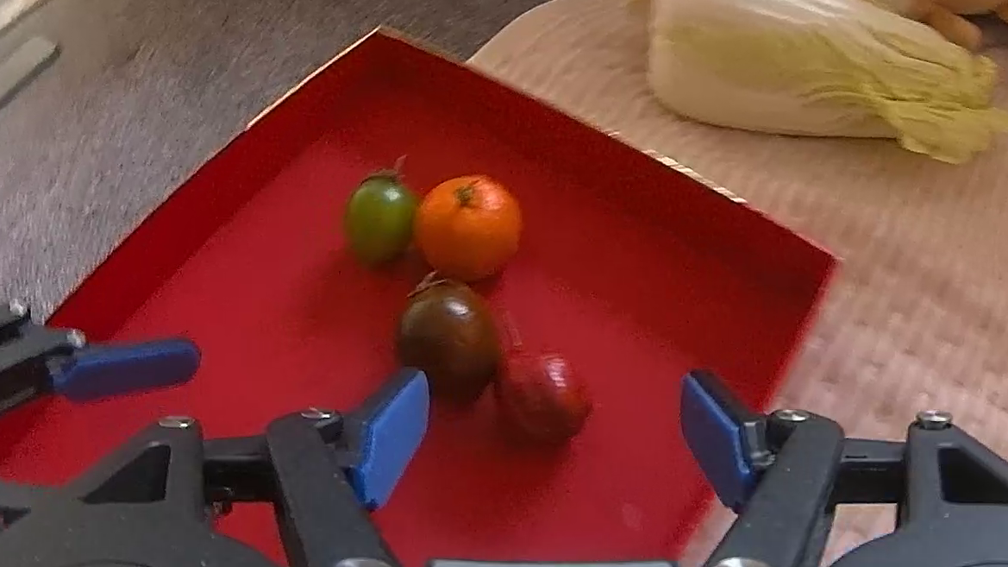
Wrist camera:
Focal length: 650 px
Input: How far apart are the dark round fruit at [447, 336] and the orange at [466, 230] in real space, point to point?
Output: 4.6 centimetres.
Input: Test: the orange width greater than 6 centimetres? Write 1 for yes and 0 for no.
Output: 0
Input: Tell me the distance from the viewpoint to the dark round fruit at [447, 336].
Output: 20.4 centimetres.
